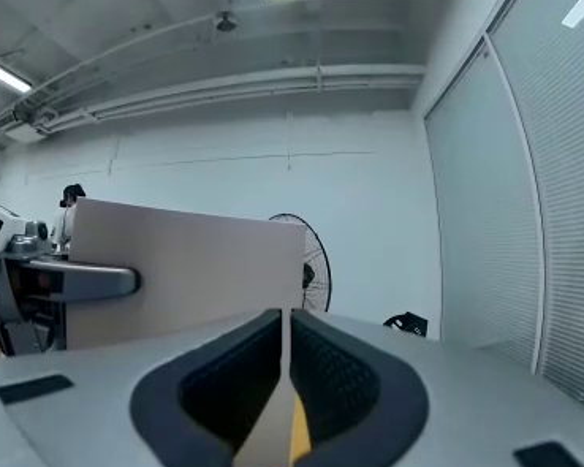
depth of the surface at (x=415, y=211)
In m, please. 2.24 m
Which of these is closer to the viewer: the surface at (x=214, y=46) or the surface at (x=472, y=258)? the surface at (x=472, y=258)
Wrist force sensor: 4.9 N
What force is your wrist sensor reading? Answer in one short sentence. My wrist force sensor reads 4.9 N.
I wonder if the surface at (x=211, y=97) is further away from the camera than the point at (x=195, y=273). yes
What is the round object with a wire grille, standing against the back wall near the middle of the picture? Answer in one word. Fan
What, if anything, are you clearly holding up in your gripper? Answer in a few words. Nothing clearly held
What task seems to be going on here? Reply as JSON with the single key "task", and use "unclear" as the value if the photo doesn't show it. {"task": "unclear"}
